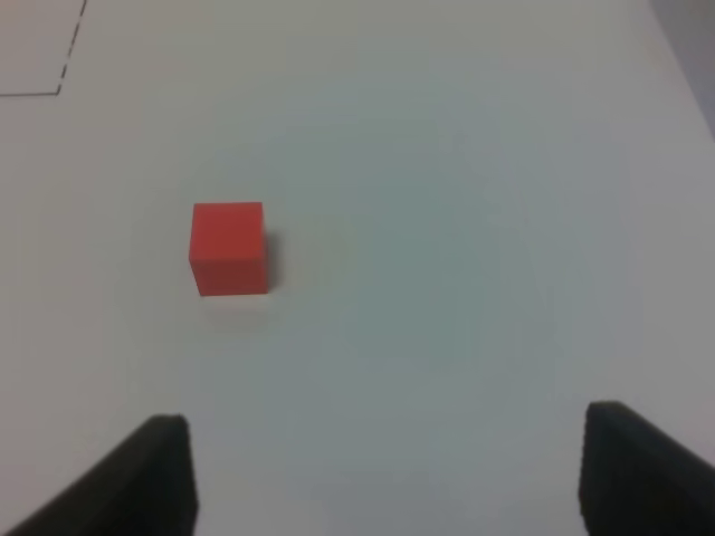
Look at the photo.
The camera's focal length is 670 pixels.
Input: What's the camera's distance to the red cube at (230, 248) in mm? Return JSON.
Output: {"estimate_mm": 381}
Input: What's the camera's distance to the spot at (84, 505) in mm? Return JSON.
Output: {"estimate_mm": 87}
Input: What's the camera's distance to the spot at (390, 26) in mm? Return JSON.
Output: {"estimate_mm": 567}
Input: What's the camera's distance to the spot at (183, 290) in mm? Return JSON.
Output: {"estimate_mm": 409}
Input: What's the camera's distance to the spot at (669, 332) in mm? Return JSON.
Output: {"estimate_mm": 391}
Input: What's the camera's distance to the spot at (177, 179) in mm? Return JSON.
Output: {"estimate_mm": 463}
